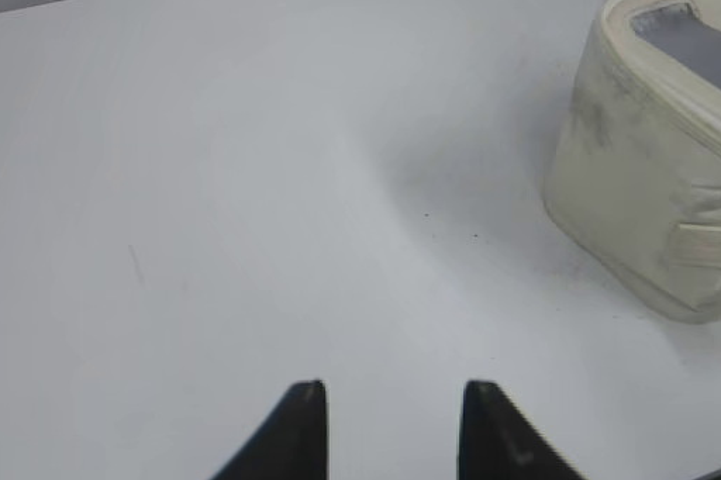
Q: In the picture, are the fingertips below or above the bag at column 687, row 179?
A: below
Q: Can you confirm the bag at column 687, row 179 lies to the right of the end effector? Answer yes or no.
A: yes
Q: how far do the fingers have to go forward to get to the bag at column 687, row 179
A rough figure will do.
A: about 0.23 m
